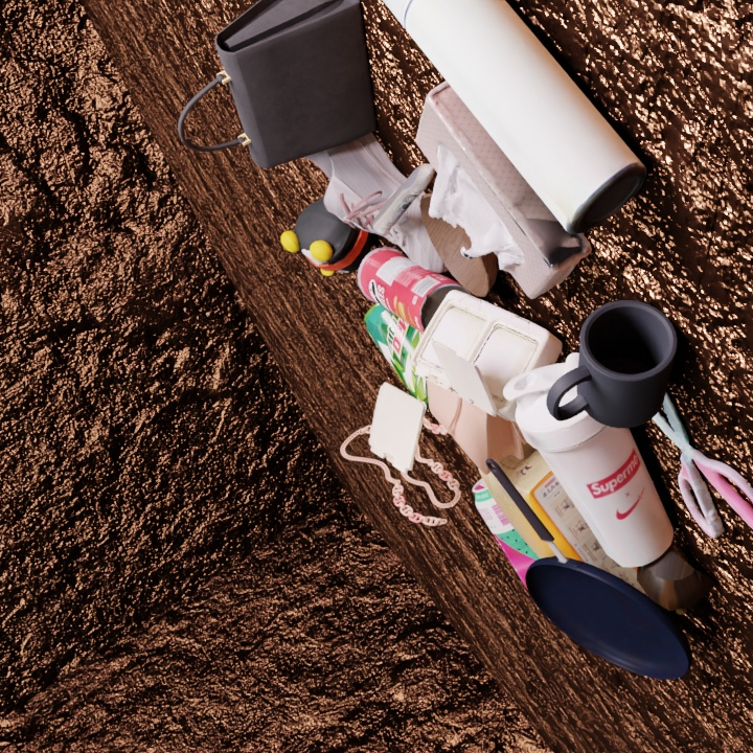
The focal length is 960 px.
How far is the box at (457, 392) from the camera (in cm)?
92.9
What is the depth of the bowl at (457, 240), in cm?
95.7
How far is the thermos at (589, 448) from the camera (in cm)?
90.5
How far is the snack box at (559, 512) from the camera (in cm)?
110.2
